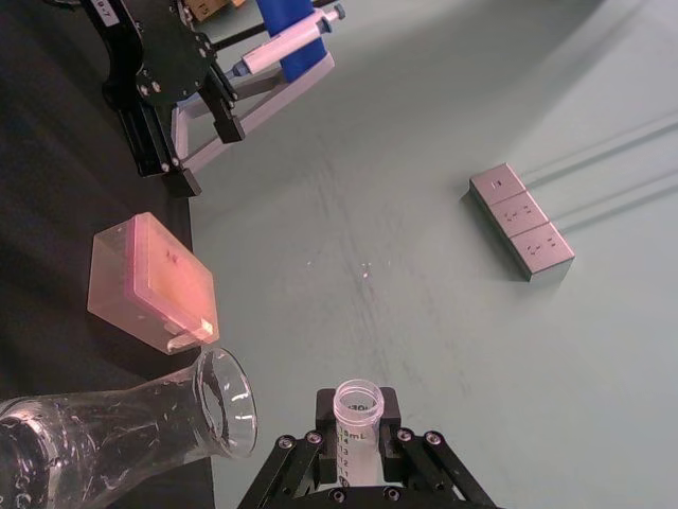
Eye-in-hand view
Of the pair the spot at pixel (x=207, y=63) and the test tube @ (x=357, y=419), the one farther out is the spot at pixel (x=207, y=63).
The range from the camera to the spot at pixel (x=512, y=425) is 67.3 cm.
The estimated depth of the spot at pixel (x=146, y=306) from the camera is 33.9 cm.
